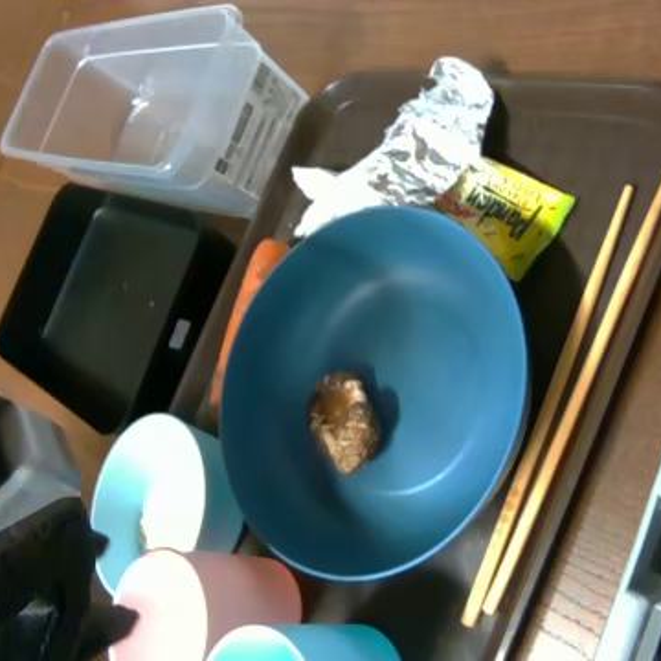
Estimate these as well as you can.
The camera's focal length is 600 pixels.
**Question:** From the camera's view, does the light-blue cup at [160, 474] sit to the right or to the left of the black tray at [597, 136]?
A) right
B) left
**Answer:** B) left

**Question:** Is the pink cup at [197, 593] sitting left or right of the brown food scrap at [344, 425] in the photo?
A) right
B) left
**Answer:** B) left

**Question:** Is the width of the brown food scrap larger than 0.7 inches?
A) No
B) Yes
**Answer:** B) Yes

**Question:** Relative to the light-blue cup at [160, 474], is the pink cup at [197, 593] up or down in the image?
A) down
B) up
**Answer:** A) down

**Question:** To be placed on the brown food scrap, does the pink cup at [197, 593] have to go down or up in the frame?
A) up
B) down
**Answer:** A) up

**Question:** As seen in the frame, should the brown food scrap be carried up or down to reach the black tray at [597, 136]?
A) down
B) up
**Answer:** B) up

